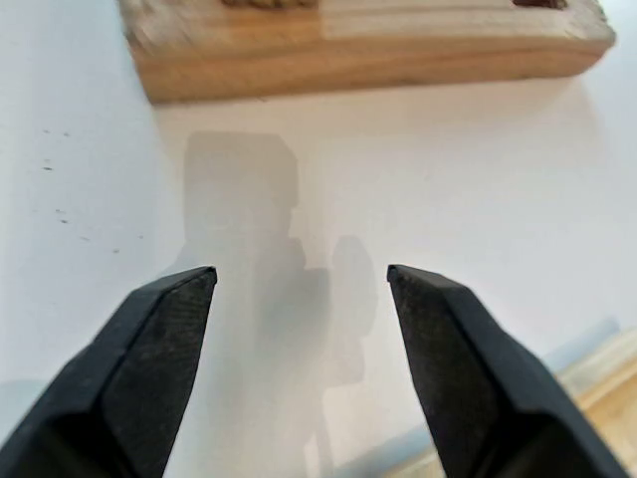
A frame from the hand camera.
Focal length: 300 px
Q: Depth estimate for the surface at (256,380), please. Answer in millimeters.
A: The depth is 111 mm.
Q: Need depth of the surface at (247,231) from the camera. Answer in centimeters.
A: Estimated at 12.3 cm.
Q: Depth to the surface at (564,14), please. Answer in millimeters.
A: The surface at (564,14) sits about 148 mm away.
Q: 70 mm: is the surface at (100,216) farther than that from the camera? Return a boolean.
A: true
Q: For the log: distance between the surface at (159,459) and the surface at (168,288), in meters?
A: That's roughly 0.039 m.
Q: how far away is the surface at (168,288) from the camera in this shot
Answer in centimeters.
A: That's 7.3 cm.
